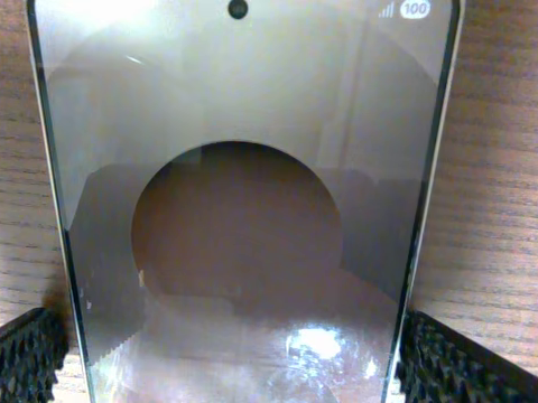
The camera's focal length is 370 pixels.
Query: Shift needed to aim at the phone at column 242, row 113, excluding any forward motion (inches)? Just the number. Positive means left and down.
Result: -0.1, -2.2
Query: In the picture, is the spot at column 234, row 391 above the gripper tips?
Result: no
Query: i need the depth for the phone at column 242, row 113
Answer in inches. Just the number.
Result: 2.8
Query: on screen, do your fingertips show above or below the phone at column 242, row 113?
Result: below
